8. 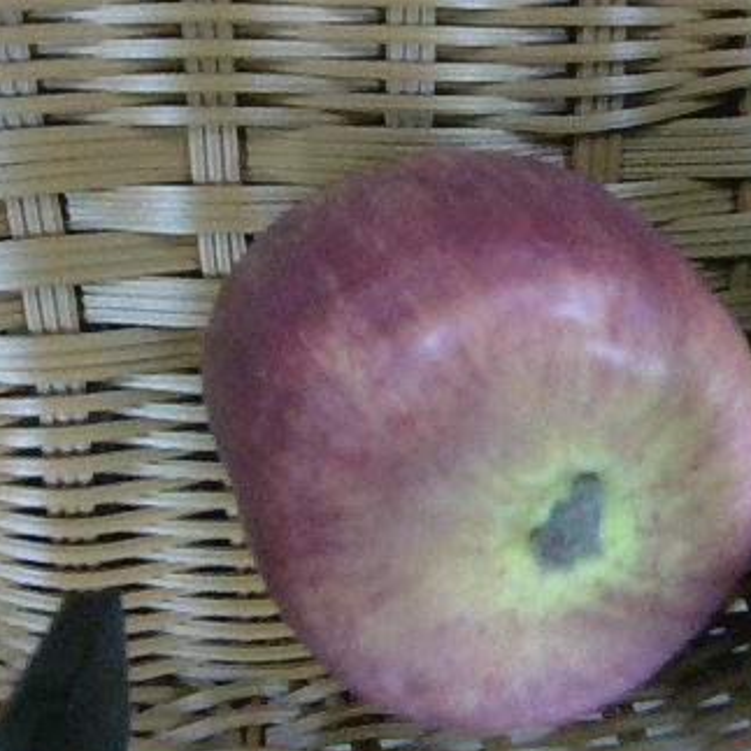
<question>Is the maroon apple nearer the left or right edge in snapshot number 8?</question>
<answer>Right.</answer>
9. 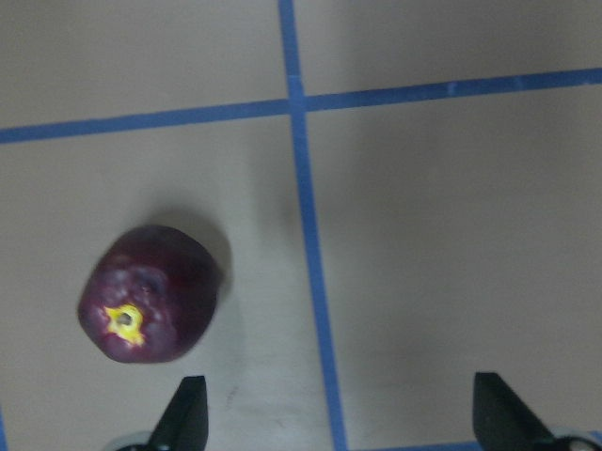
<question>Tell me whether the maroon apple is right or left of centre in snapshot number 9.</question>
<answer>Left.</answer>
